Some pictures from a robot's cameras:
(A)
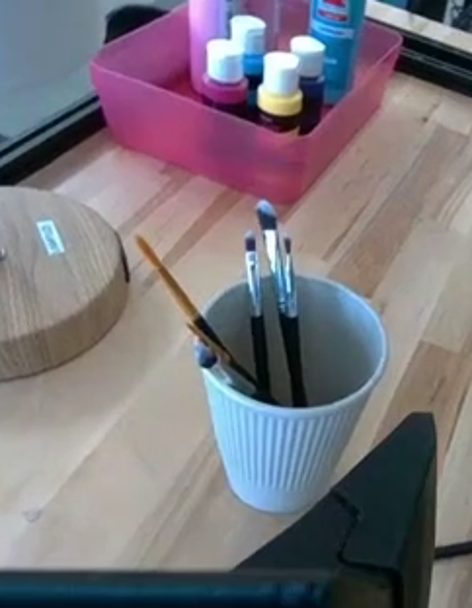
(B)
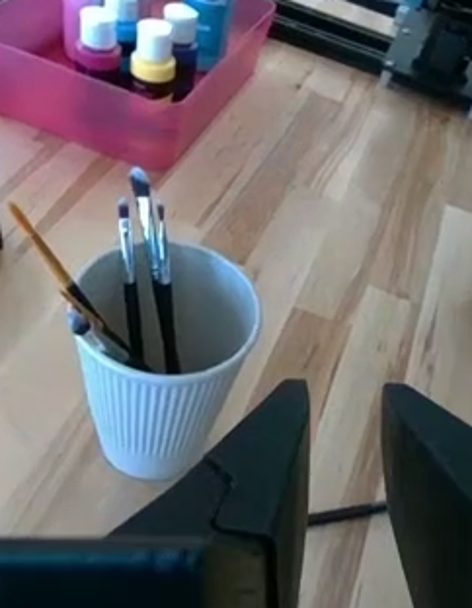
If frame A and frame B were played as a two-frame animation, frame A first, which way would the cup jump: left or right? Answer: left
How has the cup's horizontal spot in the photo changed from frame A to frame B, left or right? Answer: left
